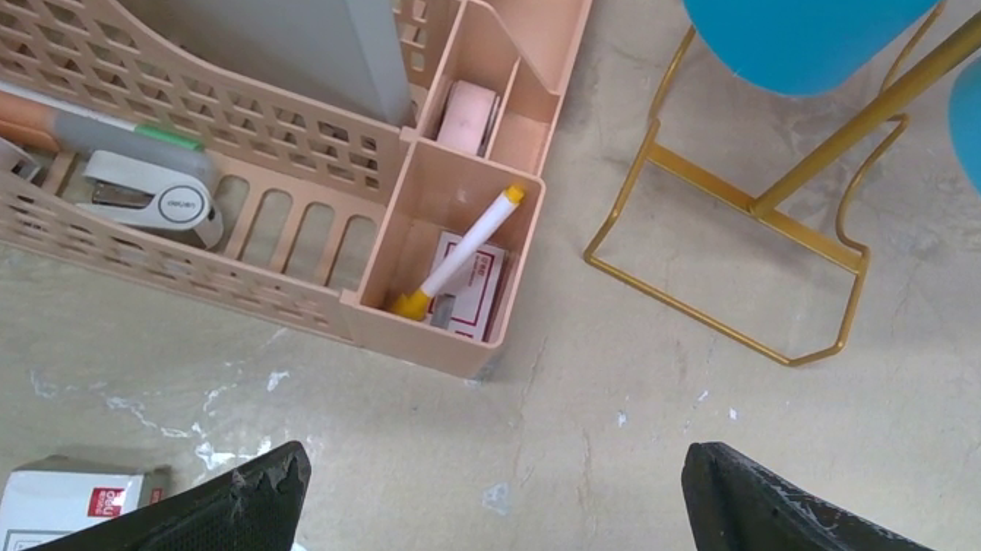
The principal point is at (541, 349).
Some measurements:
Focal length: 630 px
Where in 3D space is the stapler, relative to the camera? Use the camera axes x right, y down, z forward and give the answer in millimetres.
Answer:
[-194, -75, 306]
